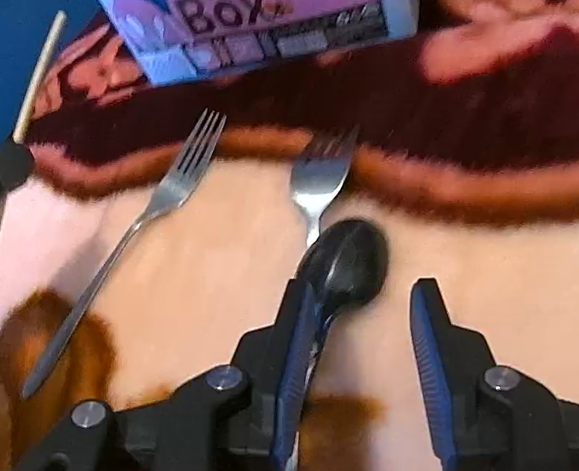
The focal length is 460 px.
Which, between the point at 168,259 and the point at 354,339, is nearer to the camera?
the point at 354,339

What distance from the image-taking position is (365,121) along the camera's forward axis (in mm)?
192

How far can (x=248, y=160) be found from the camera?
208mm

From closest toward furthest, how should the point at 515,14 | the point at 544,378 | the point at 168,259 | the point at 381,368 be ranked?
the point at 544,378 → the point at 381,368 → the point at 168,259 → the point at 515,14

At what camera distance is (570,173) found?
5.42 inches

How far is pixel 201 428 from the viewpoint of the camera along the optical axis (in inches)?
2.83

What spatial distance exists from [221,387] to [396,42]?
19.3cm

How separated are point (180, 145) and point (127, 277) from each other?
77 millimetres

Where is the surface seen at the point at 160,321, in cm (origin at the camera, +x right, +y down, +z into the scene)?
(-5.3, 3.5, 18.0)

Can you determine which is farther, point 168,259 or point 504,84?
point 168,259

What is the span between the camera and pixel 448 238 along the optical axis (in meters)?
0.147

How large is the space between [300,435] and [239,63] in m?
0.204

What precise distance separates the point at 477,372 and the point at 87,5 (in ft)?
2.611

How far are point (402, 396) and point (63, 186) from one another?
24.1 centimetres

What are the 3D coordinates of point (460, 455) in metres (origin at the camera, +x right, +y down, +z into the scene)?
(0.027, 0.038, 0.068)

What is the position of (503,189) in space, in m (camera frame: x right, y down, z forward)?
(0.074, -0.015, 0.147)

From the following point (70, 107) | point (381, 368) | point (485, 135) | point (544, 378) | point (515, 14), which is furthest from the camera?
point (70, 107)

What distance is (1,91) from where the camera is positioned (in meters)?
0.610

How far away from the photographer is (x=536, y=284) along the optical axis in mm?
125

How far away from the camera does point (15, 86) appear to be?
0.626 meters

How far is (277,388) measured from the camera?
0.278 feet

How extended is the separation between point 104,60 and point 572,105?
1.216ft

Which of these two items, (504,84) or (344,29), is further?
(344,29)
